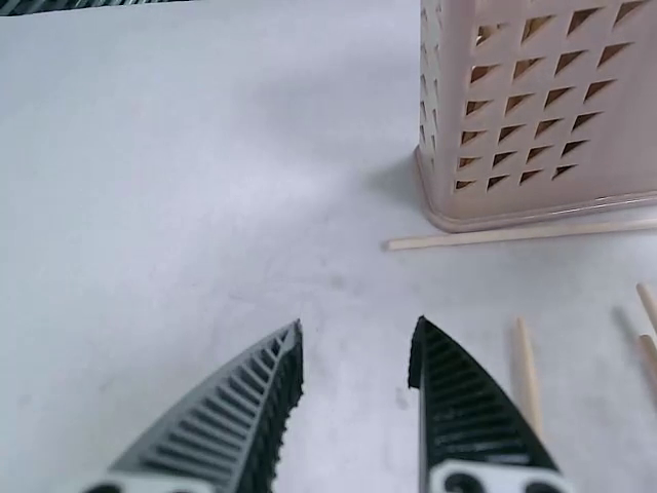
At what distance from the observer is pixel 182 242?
0.873ft

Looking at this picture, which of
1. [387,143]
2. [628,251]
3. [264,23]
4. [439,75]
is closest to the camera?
[439,75]

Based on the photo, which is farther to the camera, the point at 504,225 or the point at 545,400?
the point at 504,225

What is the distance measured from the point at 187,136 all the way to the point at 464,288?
212mm

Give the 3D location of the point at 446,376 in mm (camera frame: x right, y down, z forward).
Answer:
(26, 29, 104)

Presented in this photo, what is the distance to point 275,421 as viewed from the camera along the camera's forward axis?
0.100 m

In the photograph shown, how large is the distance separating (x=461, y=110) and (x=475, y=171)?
3.8cm

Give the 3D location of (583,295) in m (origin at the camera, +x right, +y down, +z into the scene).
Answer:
(0.115, 0.021, 0.211)

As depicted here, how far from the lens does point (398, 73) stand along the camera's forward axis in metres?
0.318

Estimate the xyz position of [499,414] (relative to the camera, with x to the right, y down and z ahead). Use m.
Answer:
(0.033, 0.032, 0.090)

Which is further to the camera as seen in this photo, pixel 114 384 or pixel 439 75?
pixel 114 384

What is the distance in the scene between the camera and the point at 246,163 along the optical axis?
0.294m

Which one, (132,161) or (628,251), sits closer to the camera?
(628,251)

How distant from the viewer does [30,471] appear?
0.205m

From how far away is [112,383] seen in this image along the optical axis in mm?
223

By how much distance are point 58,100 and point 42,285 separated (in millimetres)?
179

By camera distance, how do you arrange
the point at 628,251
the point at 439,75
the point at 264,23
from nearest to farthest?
the point at 439,75
the point at 628,251
the point at 264,23

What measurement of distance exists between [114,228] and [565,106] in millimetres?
247

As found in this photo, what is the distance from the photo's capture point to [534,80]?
17.1cm

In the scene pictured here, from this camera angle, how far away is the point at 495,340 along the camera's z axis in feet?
0.674

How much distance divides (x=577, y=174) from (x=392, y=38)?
0.603 ft

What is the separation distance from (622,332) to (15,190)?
36.4cm

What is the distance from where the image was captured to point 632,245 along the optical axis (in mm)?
220
